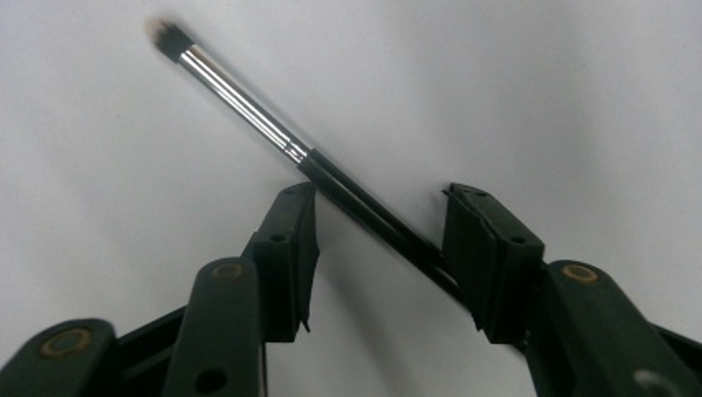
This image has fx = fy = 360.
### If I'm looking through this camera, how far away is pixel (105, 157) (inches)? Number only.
4.0

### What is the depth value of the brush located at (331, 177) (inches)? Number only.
4.0

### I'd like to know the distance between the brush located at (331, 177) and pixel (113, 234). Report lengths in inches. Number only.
2.7

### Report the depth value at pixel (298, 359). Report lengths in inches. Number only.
4.6

